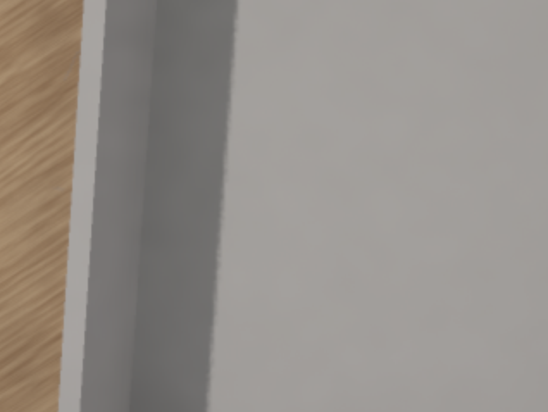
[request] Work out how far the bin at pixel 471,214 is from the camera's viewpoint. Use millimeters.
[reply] 274 millimeters
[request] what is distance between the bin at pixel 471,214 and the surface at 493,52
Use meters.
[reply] 0.054 meters
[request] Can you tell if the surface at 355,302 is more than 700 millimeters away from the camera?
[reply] no
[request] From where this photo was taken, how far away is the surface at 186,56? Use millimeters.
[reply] 283 millimeters
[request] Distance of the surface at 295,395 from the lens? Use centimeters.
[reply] 28.4 centimeters
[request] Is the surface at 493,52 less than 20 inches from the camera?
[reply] yes
